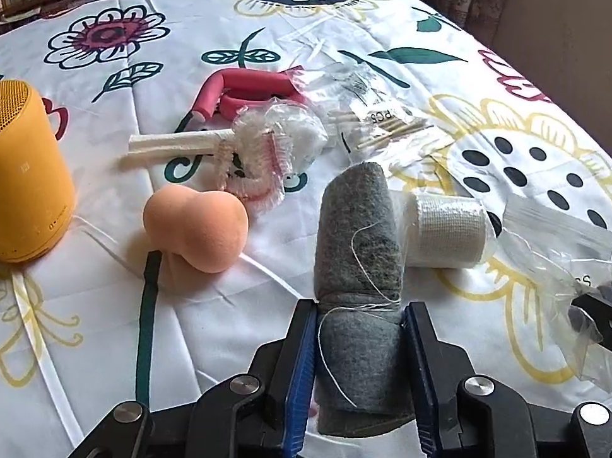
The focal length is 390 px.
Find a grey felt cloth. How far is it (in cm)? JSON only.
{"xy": [359, 341], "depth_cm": 10.5}
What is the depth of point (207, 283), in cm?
17.5
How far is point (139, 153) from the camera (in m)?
0.21
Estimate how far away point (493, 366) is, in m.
0.17
